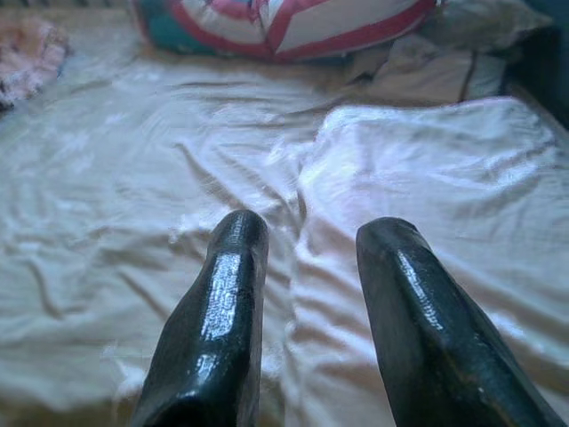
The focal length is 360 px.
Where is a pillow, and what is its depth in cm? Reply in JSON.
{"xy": [483, 26], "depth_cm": 75.6}
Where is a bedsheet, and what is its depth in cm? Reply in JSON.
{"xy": [125, 162], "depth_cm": 64.6}
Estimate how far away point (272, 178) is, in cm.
59.9
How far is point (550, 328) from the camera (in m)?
0.286
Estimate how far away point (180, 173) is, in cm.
61.7
